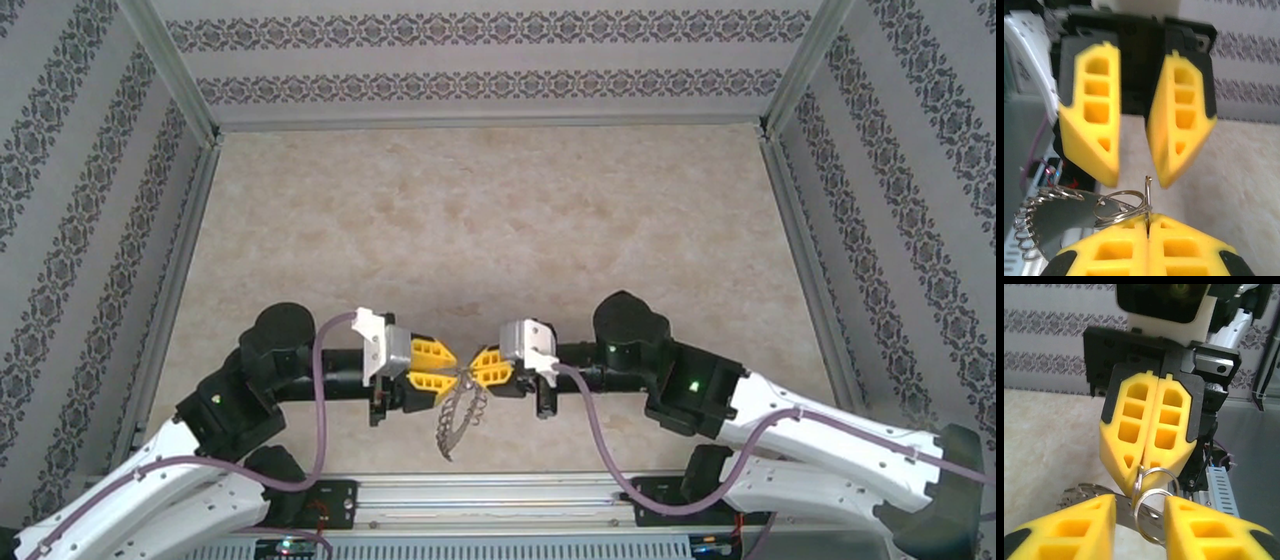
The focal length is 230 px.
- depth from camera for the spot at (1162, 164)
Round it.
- approx. 4 in
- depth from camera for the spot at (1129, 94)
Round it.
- approx. 6 in
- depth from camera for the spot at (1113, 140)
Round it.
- approx. 4 in
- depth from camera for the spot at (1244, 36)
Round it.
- approx. 24 in
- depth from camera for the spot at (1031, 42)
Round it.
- approx. 15 in
